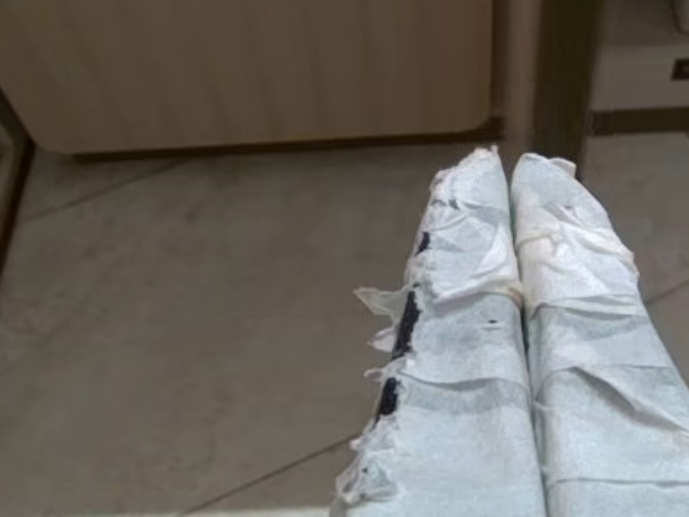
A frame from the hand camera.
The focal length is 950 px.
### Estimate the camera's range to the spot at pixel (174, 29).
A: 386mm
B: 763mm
B

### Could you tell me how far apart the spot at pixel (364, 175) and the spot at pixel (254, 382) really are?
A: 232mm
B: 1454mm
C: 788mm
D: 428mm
A

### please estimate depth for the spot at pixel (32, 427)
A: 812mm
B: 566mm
A

